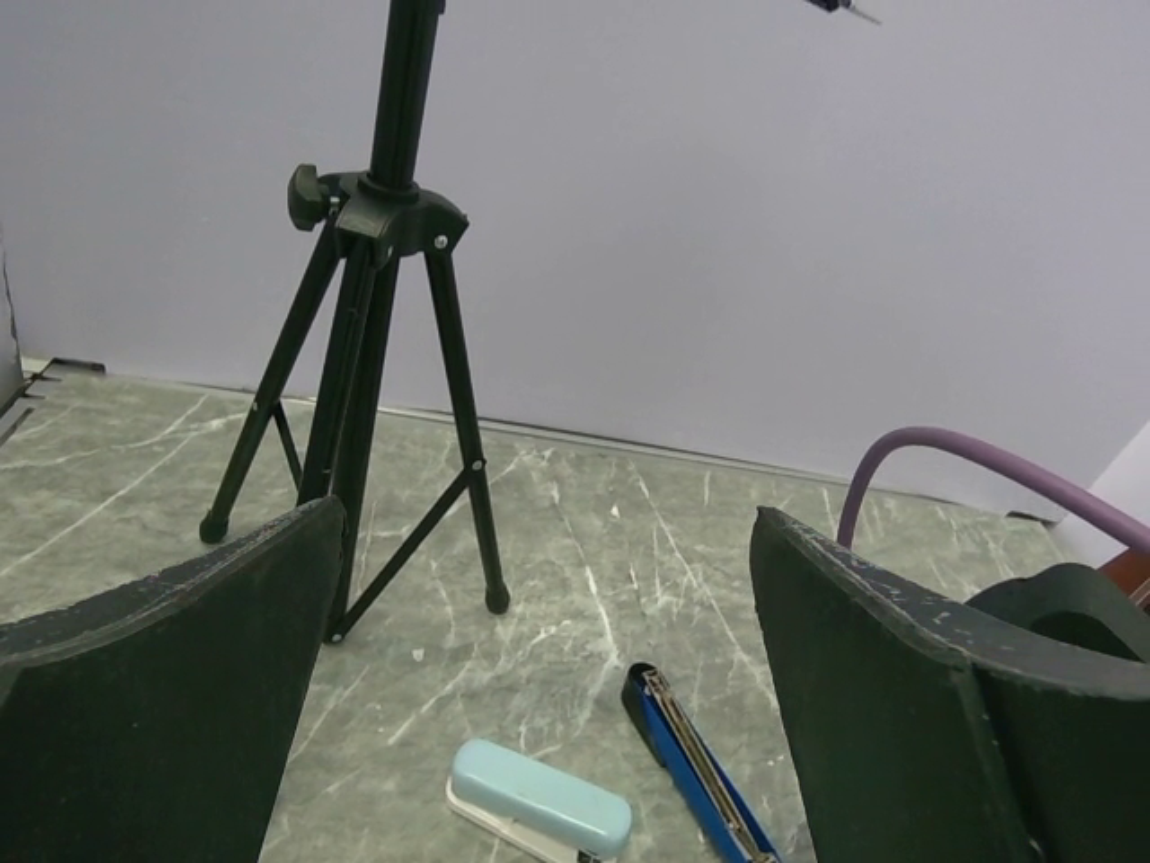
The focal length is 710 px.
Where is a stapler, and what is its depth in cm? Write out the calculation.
Pixel: (716, 804)
Endpoints: (675, 784), (714, 758)
Size in the image = sqrt((714 - 675)^2 + (784 - 758)^2) = 47 px
Physical size: about 3.0 cm
Distance = focal length * physical size / size in the image = 710 * 3.0 / 47 = 45.3 cm
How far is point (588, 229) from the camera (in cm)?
64.6
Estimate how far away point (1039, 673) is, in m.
0.064
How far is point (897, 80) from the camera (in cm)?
59.3
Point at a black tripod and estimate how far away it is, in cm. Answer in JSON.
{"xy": [378, 216], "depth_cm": 29.0}
